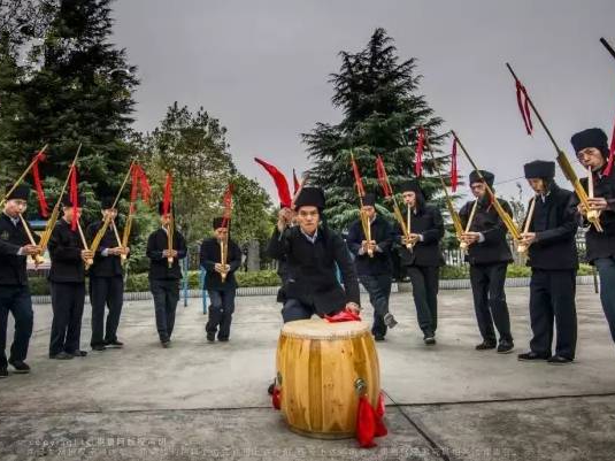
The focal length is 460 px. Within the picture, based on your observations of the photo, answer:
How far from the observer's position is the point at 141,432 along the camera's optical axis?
2.72 m

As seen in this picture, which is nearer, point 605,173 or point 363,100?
point 605,173

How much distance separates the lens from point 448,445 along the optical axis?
2.36m

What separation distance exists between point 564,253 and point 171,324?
15.7ft

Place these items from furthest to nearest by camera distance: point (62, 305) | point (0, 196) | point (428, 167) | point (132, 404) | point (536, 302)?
1. point (0, 196)
2. point (428, 167)
3. point (62, 305)
4. point (536, 302)
5. point (132, 404)

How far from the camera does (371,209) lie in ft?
20.2

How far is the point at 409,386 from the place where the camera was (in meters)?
3.54

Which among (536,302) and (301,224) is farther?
(536,302)

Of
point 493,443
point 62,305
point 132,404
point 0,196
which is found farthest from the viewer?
point 0,196

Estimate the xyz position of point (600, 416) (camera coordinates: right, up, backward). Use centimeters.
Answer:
(175, -111, -266)

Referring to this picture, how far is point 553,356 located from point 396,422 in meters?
2.27

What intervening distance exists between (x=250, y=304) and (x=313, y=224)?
27.3 feet

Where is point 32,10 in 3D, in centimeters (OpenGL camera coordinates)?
(-893, 715, -1543)

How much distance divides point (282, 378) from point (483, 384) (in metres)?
1.73

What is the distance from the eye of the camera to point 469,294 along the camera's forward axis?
40.2ft

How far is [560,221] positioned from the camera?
14.5 feet

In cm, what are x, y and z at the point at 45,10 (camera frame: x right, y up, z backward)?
(-908, 763, -1643)

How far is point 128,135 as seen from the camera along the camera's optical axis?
18.5 metres

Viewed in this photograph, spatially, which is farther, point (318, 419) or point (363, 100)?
point (363, 100)

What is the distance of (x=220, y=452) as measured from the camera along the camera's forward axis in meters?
2.39

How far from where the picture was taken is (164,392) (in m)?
3.64

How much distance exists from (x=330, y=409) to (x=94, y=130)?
1715 centimetres

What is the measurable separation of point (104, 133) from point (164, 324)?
13.3 m
